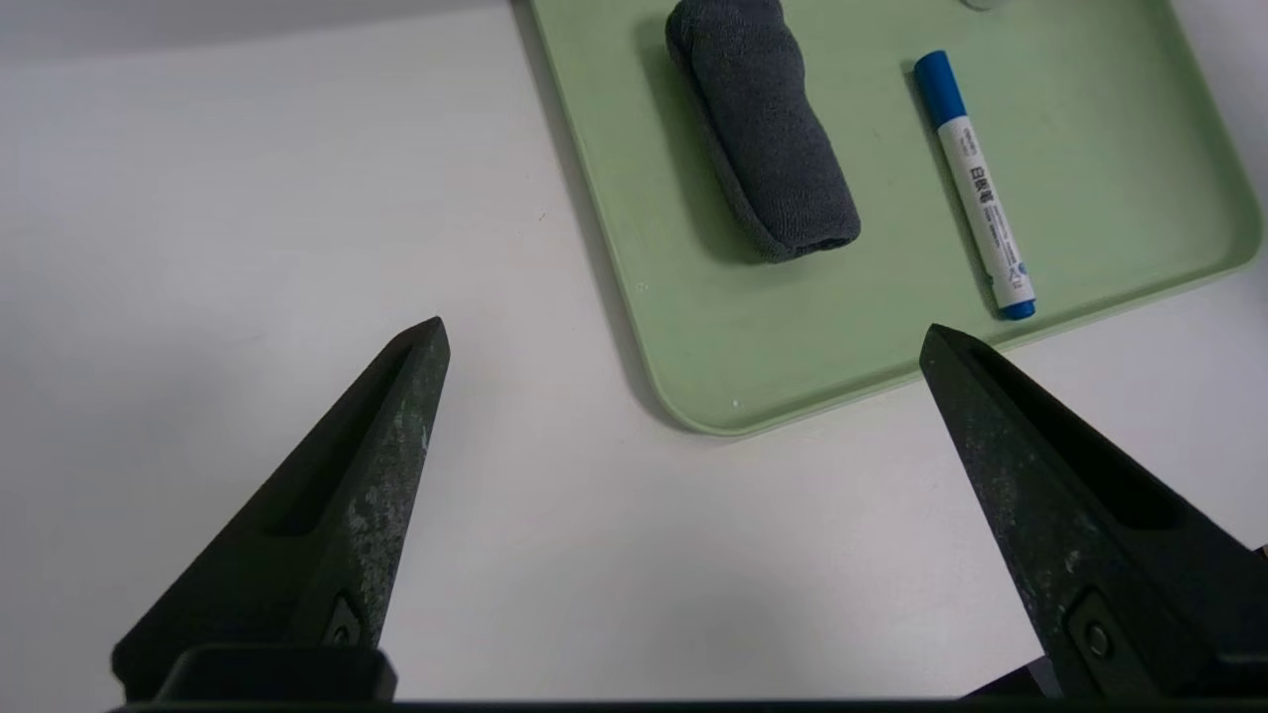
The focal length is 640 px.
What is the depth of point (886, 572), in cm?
28.6
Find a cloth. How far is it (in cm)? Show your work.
Pixel: (762, 130)
Endpoints: (707, 144), (809, 105)
Apparent size = sqrt((809 - 707)^2 + (144 - 105)^2) = 109 px
Real size ≈ 4.6 cm
Distance from the camera = focal length * real size / apparent size = 640 * 4.6 / 109 = 27.0 cm
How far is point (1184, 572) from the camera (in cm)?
6.9
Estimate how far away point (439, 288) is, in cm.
26.7
